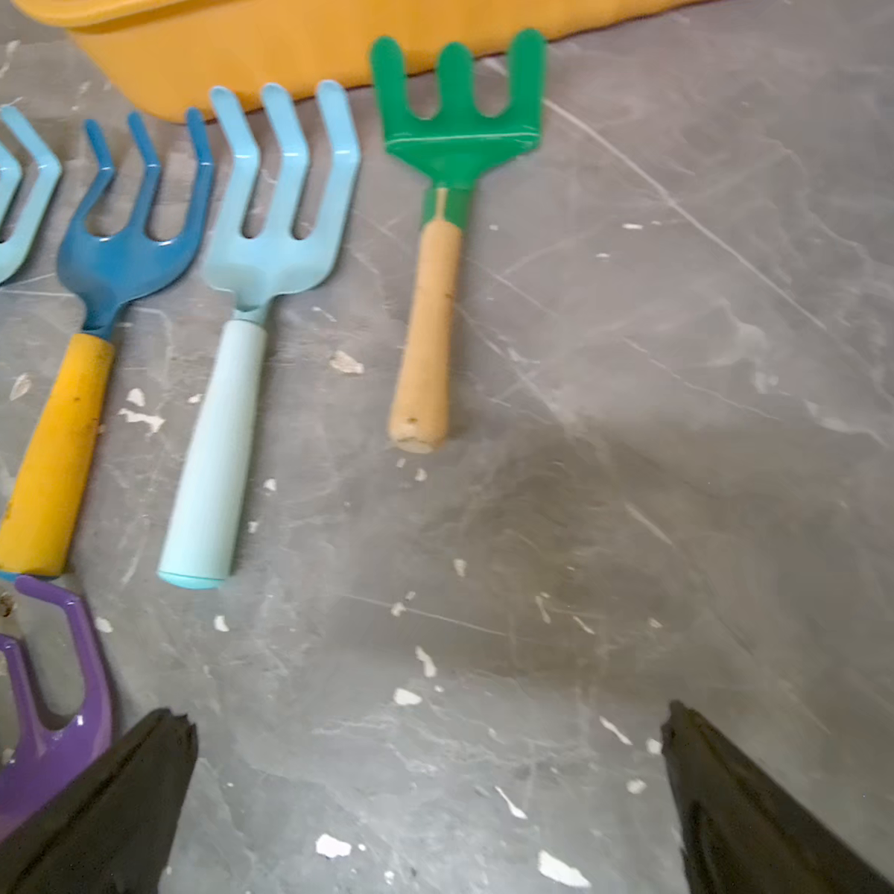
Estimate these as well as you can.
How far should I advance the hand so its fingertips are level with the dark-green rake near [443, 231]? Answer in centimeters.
roughly 16.2cm
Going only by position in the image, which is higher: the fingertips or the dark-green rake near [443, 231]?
the dark-green rake near [443, 231]
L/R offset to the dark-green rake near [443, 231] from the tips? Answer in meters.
right 0.013m
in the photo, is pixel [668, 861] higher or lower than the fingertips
lower
